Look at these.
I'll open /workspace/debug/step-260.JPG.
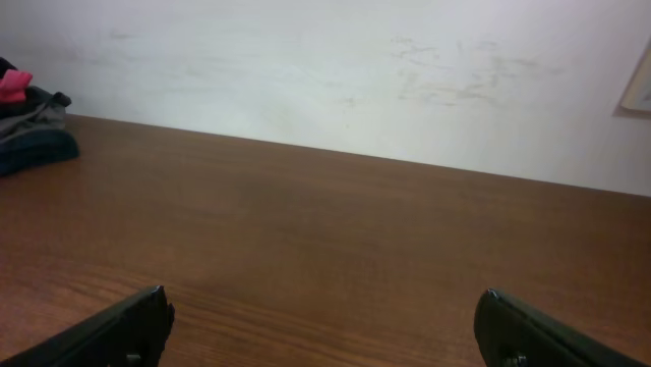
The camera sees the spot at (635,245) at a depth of 0.433 m.
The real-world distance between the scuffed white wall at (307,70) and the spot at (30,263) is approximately 0.460 m.
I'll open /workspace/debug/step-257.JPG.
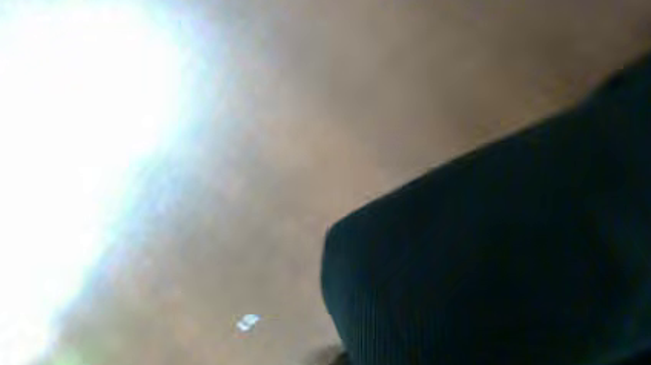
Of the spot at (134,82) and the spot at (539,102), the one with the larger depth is the spot at (134,82).
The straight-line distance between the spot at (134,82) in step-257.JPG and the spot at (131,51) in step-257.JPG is 0.011 m.
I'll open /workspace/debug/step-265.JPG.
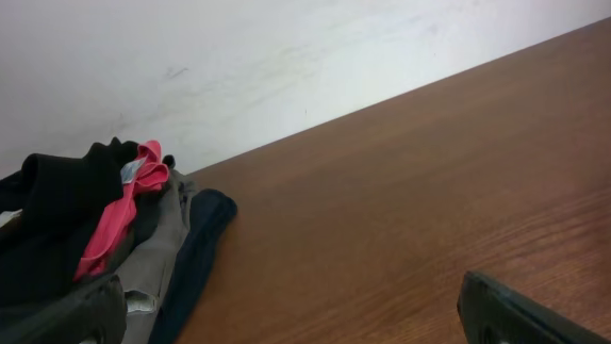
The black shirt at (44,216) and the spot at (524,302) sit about 0.328 m from each other.
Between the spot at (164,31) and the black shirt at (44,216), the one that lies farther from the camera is the spot at (164,31).
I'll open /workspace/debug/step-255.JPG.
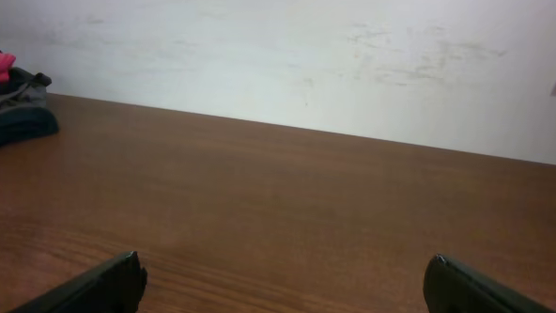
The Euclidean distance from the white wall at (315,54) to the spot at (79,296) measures 0.554 m.
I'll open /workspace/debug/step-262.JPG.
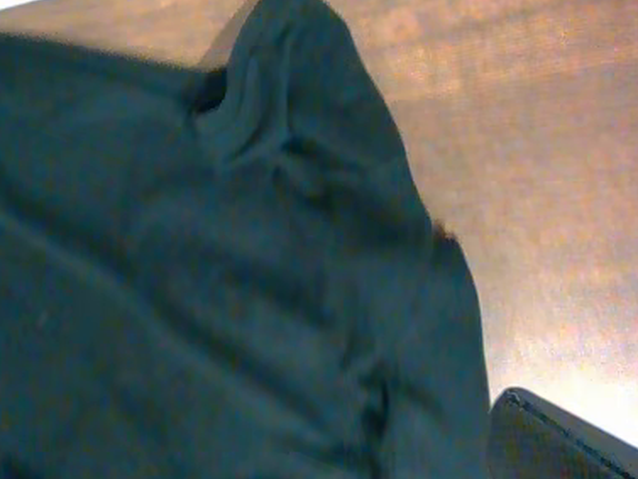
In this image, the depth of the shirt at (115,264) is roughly 0.416 m.
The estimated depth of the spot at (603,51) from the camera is 0.392 m.
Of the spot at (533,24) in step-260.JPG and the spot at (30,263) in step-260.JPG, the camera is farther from the spot at (533,24) in step-260.JPG.
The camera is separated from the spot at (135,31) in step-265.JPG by 0.504 m.
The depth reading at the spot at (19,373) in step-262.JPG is 0.419 m.
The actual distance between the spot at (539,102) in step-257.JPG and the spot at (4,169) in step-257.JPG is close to 0.219 m.
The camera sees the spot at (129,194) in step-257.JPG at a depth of 0.205 m.
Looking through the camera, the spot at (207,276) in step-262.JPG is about 0.407 m away.
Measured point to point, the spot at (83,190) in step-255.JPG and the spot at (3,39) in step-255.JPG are 0.552 m apart.
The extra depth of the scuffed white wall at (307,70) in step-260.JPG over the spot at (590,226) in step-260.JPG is 0.115 m.
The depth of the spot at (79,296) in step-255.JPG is 0.067 m.
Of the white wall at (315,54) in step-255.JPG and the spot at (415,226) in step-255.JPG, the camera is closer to the spot at (415,226) in step-255.JPG.
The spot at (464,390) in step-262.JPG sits 0.383 m from the camera.
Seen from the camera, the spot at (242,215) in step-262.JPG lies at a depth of 0.406 m.
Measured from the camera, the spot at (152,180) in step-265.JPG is 0.365 m away.
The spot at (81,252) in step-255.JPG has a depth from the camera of 0.318 m.
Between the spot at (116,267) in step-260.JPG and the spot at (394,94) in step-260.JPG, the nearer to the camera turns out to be the spot at (116,267) in step-260.JPG.
